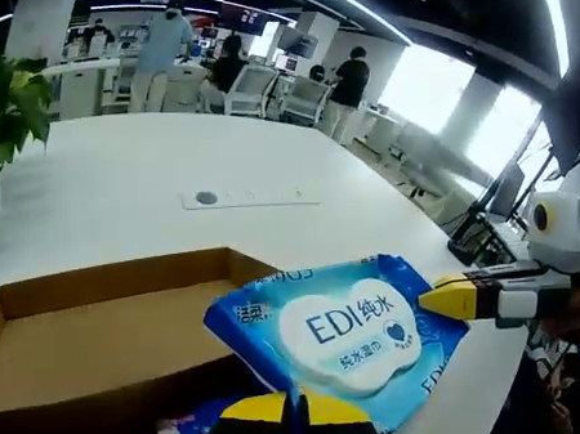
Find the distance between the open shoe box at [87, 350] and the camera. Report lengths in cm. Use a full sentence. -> Measured from the camera, the open shoe box at [87, 350] is 14.9 centimeters away.
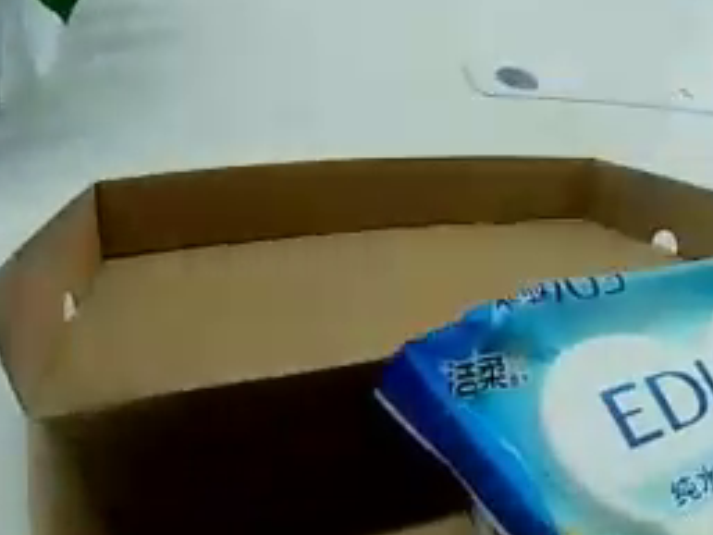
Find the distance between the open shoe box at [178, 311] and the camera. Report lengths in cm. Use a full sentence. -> Measured from the camera, the open shoe box at [178, 311] is 22.1 centimeters away.
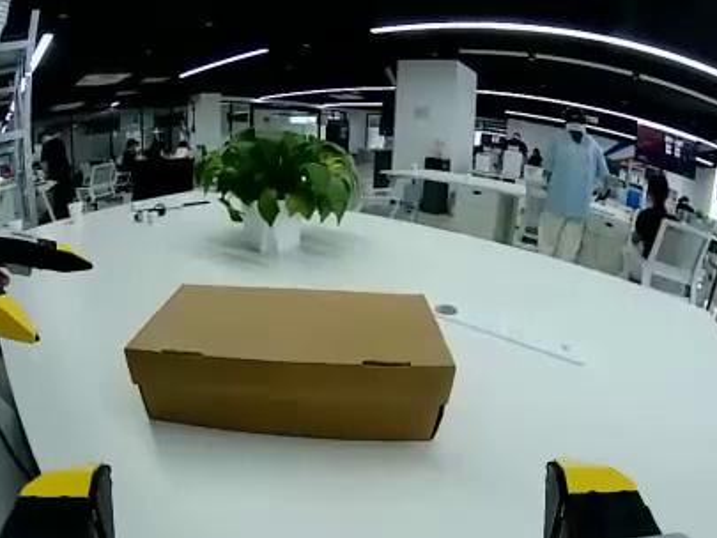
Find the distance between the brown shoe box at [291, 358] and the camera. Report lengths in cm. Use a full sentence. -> Measured from the camera, the brown shoe box at [291, 358] is 29.7 centimeters away.
